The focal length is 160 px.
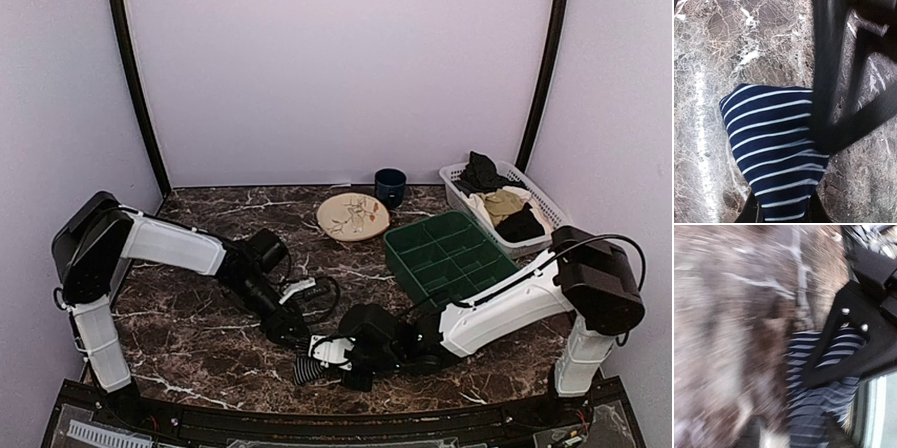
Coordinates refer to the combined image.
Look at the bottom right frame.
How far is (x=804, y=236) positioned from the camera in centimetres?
20.3

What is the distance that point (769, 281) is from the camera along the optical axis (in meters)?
0.149

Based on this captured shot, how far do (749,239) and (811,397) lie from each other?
16.3 centimetres

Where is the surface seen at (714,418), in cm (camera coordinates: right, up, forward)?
(-5.1, -5.8, 9.6)

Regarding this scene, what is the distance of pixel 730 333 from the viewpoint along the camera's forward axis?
117 mm

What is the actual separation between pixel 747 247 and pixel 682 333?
10.4 cm

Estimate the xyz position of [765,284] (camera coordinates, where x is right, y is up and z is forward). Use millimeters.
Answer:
(-19, 49, 145)

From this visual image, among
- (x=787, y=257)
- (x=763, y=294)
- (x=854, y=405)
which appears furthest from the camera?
(x=854, y=405)

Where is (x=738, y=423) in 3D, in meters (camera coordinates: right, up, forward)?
(-0.036, -0.066, 0.105)

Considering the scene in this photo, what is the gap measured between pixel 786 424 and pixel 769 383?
42mm

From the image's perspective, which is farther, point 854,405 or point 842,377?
point 854,405

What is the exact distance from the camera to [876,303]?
95 mm

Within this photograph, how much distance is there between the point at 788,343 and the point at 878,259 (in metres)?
0.103

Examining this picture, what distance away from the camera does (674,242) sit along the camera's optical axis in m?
0.097

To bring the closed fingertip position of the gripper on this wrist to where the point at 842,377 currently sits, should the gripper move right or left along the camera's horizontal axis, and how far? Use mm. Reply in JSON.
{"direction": "right", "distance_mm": 34}

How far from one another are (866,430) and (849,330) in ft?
0.627

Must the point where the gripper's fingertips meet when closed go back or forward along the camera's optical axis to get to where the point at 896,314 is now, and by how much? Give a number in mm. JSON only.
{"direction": "back", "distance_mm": 19}

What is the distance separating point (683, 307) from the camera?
9.9cm

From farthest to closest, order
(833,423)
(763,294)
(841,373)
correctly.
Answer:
(763,294)
(841,373)
(833,423)

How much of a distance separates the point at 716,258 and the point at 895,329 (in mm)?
148

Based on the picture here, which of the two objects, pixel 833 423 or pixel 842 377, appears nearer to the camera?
pixel 833 423

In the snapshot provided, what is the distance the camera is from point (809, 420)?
110 mm

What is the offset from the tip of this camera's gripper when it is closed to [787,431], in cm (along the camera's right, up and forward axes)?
(-0.4, -3.1, 3.5)

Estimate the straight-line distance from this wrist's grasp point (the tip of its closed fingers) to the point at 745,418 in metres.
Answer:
0.041

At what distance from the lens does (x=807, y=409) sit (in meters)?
0.115

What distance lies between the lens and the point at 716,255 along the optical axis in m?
0.120

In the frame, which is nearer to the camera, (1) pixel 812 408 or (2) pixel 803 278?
(1) pixel 812 408
